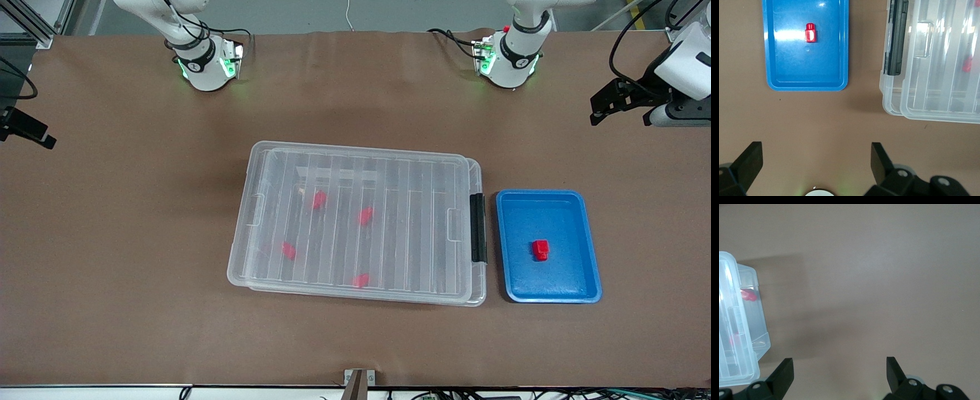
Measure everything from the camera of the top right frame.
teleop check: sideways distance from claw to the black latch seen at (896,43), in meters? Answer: About 0.171 meters right.
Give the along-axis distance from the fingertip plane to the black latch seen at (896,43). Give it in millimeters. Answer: The black latch seen at (896,43) is 284 millimeters ahead.
